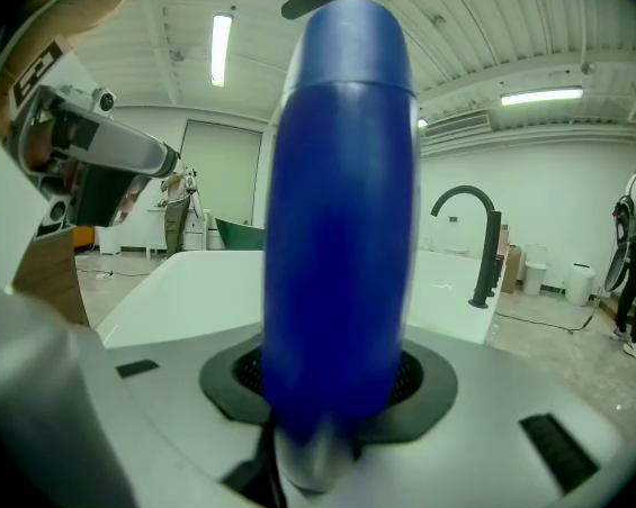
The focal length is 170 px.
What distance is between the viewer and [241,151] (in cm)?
298.3

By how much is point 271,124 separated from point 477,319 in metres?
3.980

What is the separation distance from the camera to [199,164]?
8.868 feet

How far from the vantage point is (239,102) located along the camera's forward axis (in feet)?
7.504

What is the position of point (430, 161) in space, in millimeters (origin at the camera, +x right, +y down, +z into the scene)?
(2521, -2060, 3002)

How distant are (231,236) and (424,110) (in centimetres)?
392.9

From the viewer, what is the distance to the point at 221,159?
2.857 meters

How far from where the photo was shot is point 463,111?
1560 mm

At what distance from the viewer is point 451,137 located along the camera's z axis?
2132 millimetres

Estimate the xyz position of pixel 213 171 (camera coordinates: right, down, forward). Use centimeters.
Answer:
(-210.4, -158.6, 286.6)

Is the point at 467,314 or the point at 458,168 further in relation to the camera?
the point at 458,168

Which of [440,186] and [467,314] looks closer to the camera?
[467,314]

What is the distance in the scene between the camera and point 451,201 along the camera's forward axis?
2730 millimetres

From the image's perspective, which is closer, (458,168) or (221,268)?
(221,268)

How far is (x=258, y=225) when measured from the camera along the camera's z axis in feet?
11.227

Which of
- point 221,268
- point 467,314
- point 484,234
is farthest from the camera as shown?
point 484,234

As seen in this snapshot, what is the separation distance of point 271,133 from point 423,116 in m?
3.028

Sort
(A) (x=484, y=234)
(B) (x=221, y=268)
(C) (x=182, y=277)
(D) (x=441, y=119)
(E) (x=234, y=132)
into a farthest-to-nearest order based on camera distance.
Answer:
(E) (x=234, y=132) → (A) (x=484, y=234) → (D) (x=441, y=119) → (B) (x=221, y=268) → (C) (x=182, y=277)

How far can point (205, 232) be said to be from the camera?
98.00 inches

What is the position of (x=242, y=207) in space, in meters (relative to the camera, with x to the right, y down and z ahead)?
(-1.573, -0.942, 3.298)

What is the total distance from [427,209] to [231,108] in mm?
4552

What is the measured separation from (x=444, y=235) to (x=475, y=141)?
1931mm

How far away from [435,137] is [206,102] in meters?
4.356
